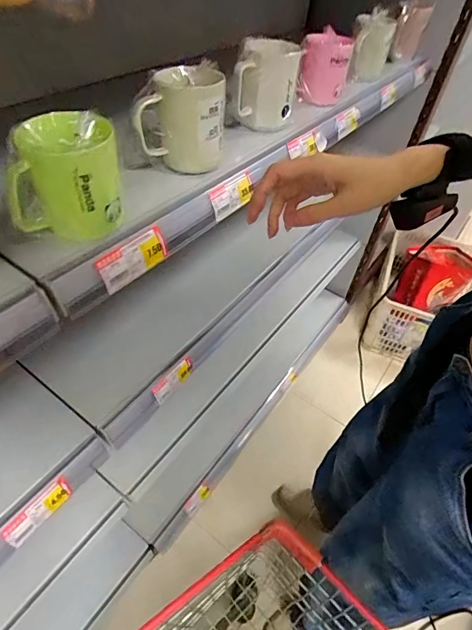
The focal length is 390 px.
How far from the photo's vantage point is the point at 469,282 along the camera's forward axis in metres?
1.706

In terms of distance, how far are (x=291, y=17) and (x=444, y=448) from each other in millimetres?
1178

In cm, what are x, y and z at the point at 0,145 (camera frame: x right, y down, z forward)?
(-38.6, -27.7, 63.4)

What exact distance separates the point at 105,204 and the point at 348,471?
0.812 m

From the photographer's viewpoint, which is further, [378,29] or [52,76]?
[378,29]

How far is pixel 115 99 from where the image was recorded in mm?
800

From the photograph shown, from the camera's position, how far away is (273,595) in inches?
28.31

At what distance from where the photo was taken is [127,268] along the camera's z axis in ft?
1.359

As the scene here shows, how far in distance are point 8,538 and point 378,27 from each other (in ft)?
3.589

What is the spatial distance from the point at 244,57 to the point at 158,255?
33.8 centimetres

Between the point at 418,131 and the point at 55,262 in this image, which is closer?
the point at 55,262

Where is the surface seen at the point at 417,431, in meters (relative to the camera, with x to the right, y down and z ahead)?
(0.275, 0.177, 0.587)

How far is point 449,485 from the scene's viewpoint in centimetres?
46.6

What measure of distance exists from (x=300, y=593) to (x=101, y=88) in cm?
97.8

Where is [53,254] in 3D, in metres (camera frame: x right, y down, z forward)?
(-0.178, -0.059, 0.380)

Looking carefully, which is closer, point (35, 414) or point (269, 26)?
point (35, 414)

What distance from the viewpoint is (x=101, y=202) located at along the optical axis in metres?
0.378

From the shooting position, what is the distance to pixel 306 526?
118.5 cm

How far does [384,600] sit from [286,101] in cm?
83.9

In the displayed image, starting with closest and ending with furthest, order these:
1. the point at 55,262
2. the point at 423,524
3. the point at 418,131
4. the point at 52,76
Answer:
the point at 55,262
the point at 423,524
the point at 52,76
the point at 418,131

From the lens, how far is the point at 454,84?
1307mm

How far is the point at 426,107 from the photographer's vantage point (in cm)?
117.2

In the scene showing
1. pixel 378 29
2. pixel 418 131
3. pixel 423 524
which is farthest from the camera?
pixel 418 131
